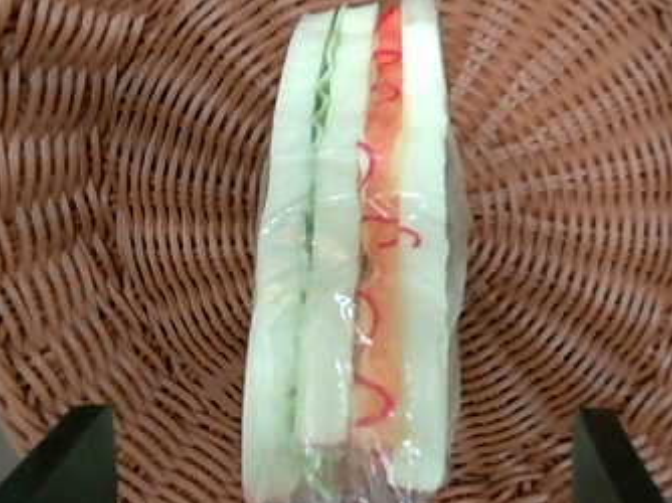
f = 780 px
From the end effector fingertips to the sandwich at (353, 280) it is 3 centimetres.
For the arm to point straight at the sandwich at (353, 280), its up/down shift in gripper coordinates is 2 centimetres up.
